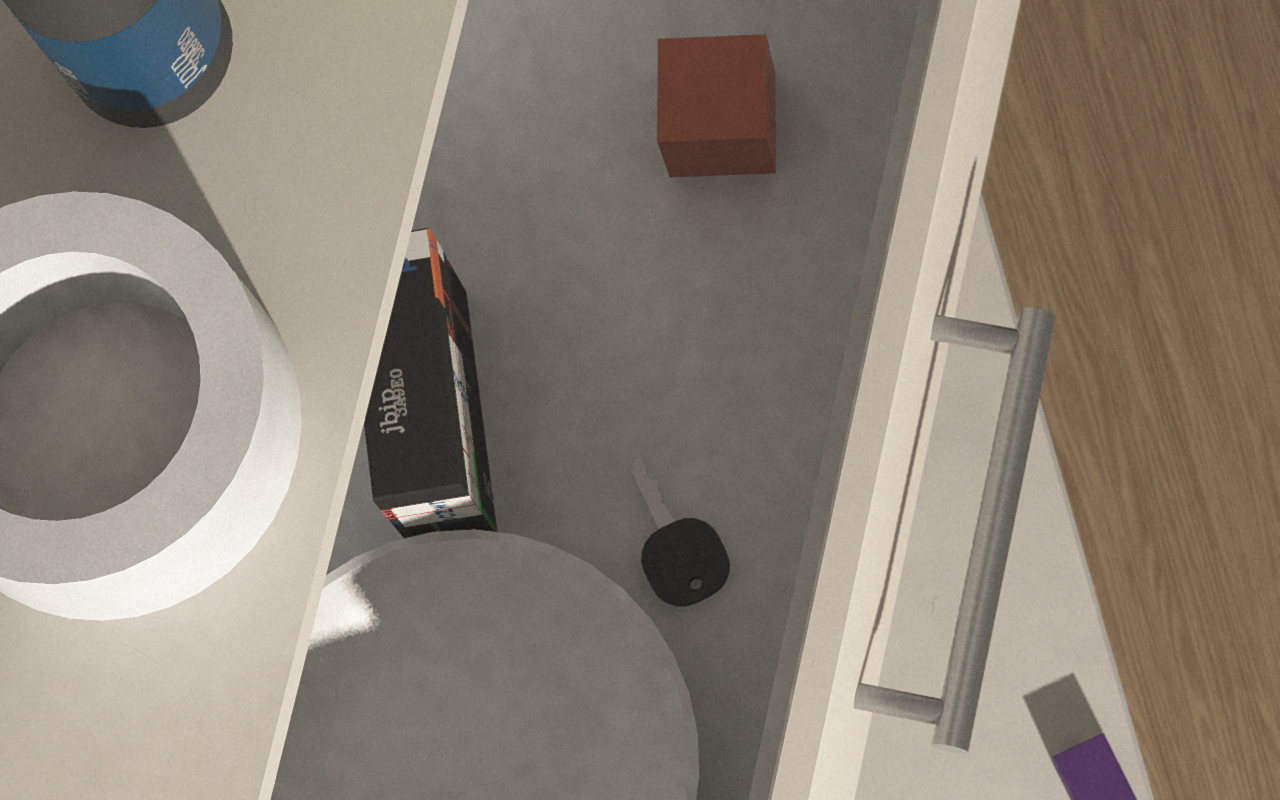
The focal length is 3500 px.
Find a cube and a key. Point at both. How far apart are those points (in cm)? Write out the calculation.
Cube: pixel (716, 105), depth ≈ 111.1 cm
Key: pixel (679, 551), depth ≈ 110.6 cm
Gap across the image ≈ 14.2 cm
Depth gap = 111.1 - 110.6 = 0.5 cm
Straight-line distance = sqrt(gap across the image^2 + depth gap^2) = sqrt(14.2^2 + 0.5^2) = 14.2 cm
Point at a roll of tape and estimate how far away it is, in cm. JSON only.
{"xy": [223, 439], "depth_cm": 94.3}
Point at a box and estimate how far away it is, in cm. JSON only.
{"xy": [429, 405], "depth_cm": 106.0}
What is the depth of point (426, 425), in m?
1.058
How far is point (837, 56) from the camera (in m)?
1.147
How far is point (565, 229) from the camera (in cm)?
114.3
